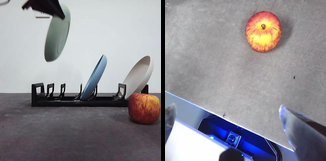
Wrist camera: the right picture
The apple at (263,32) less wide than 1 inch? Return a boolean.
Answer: false
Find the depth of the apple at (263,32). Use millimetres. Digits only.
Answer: 276
